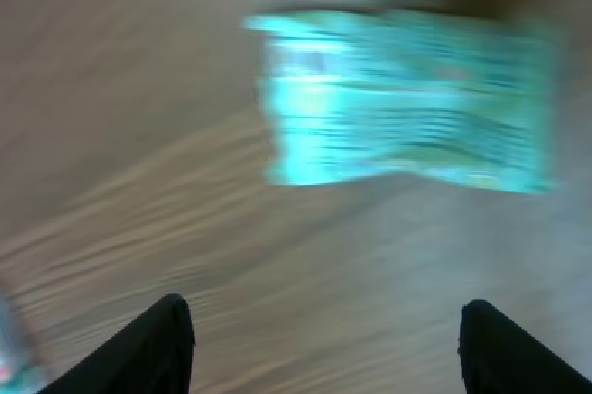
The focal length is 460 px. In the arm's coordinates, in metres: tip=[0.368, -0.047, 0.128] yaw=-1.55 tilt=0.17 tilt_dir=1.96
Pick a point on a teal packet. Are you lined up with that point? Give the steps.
Teal packet: pixel (403, 90)
Going straight down, the gripper lands at: (380, 113)
Gap right in the picture ≈ 0.008 m
Gap up in the picture ≈ 0.010 m
Picture right, in the arm's axes = (cos(yaw), sin(yaw)) = (cos(-1.55), sin(-1.55)) = (0.021, -1.000)
Picture up, in the arm's axes = (-sin(yaw), cos(yaw)) = (1.000, 0.021)
Move = gap right × picture right + gap up × picture up = 0.008 × (0.021, -1.000) + 0.010 × (1.000, 0.021) = (0.010, -0.008) m
Target = tip + move = (0.368, -0.047) + (0.010, -0.008) = (0.378, -0.055) m
Distance to move = √(0.010² + (-0.008)²) = 0.013 m
Lined up (within 0.02 m)? 0.013 < 0.02, so yes
